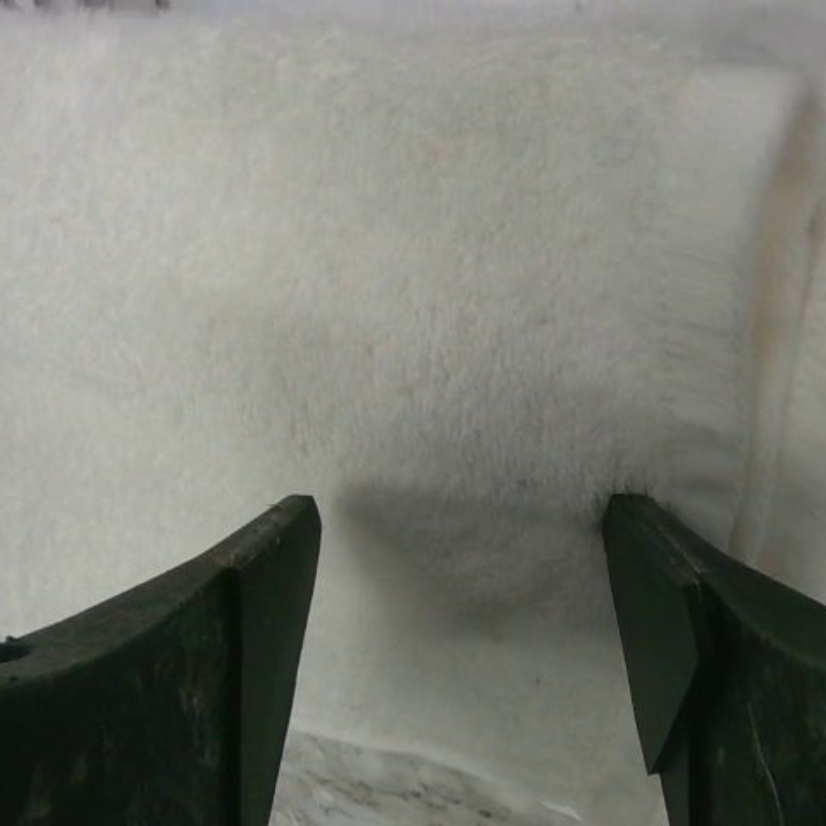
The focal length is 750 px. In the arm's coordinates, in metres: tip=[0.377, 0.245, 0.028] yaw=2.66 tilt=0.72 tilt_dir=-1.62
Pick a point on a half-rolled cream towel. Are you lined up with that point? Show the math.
Half-rolled cream towel: at (384, 271)
Where the gripper would land if lowered vertically: (475, 500)
Error right in the picture: about -0.018 m
Error up in the picture: about 0.047 m
Picture right, in the arm's axes = (cos(yaw), sin(yaw)) = (cos(2.66), sin(2.66)) = (-0.886, 0.463)
Picture up, in the arm's axes = (-sin(yaw), cos(yaw)) = (-0.463, -0.886)
Move = error right * picture right + error up * picture up = -0.018 * (-0.886, 0.463) + 0.047 * (-0.463, -0.886) = (-0.006, -0.050) m
Target = tip + move = (0.377, 0.245) + (-0.006, -0.050) = (0.371, 0.195) m
Distance to move = sqrt((-0.006)^2 + (-0.050)^2) = 0.050 m
Lined up (within 0.02 m)? 0.050 >= 0.02, so no
